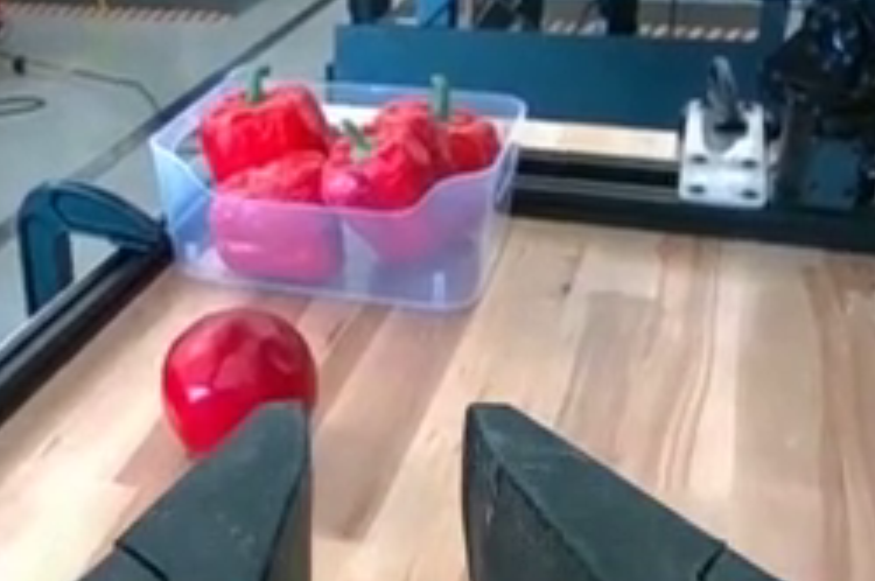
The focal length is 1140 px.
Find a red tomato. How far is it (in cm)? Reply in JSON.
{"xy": [236, 362], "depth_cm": 47.4}
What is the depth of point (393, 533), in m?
0.450
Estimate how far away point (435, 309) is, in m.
0.615
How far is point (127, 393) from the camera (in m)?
0.550
